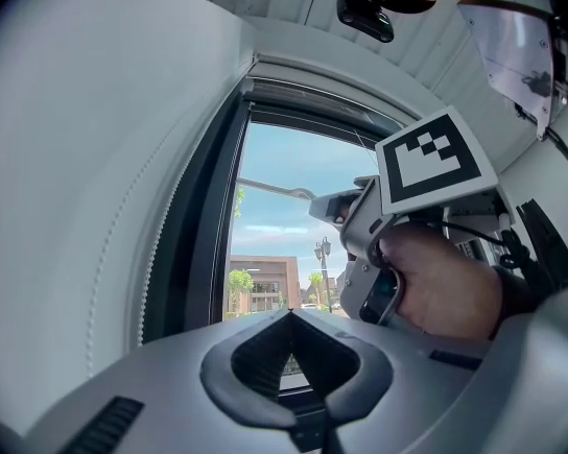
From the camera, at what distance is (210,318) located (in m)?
0.162

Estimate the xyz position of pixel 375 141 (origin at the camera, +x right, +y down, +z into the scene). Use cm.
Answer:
(38.3, -36.7, 56.8)

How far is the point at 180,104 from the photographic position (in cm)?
17.0

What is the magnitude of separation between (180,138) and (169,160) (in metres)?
0.046

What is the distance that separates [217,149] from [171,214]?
18.5 cm

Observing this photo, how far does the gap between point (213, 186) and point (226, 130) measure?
0.186m

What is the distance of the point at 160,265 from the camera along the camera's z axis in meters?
0.144

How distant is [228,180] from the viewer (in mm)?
271

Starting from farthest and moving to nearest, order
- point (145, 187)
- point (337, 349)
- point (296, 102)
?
point (296, 102) → point (145, 187) → point (337, 349)

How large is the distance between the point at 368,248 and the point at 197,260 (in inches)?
7.67

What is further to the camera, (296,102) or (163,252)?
(296,102)

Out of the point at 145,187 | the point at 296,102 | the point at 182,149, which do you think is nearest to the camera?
the point at 145,187

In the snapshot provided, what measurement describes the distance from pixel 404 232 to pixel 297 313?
87mm

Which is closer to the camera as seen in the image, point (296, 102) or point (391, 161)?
point (391, 161)

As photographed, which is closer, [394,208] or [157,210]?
[394,208]

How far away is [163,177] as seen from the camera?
0.551 feet

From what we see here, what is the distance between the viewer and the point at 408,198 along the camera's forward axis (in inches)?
2.84

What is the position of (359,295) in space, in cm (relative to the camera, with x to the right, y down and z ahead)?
(5.9, 5.4, 11.0)

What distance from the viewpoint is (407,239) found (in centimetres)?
8.5

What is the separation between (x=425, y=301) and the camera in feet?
0.242

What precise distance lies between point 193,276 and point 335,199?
0.190m

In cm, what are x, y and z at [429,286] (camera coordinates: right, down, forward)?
(9.1, 3.7, 7.3)

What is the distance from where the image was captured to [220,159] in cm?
29.0
